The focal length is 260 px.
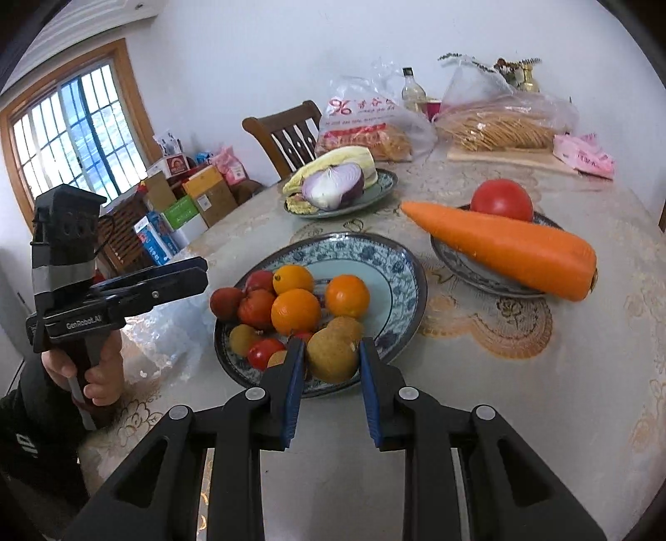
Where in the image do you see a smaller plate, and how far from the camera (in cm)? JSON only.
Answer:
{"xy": [450, 258], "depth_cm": 20.0}

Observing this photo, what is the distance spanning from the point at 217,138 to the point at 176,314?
1832 millimetres

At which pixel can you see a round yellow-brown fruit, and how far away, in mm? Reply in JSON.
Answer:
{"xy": [333, 354], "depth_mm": 110}

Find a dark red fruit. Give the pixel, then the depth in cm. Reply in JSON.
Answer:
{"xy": [227, 301], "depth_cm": 18.5}

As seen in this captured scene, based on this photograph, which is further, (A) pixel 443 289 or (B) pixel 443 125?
(B) pixel 443 125

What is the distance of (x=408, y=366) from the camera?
15.3 cm

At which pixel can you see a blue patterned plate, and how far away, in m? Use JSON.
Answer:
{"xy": [399, 266], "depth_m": 0.208}

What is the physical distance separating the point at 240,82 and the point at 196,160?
86.2cm

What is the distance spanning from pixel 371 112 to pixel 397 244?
0.428 metres

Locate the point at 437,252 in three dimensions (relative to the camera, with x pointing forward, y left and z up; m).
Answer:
(0.205, -0.088, 0.023)

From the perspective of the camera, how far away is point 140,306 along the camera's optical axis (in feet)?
0.433

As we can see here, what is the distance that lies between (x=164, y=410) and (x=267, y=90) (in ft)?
5.109

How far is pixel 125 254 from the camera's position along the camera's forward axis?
4.674 feet

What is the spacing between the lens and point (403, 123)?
43.9 centimetres

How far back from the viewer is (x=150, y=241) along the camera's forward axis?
1.245 meters

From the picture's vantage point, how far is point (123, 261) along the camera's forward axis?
55.53 inches

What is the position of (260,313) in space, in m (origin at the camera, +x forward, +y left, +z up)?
(0.177, 0.052, -0.024)

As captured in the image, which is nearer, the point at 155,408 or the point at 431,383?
the point at 431,383

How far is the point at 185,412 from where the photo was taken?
0.064 metres

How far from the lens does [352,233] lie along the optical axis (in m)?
0.256

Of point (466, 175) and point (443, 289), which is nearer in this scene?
point (443, 289)

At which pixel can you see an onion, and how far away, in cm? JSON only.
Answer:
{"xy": [333, 187], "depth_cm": 31.1}

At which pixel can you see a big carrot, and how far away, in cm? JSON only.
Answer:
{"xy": [499, 246], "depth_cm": 14.5}
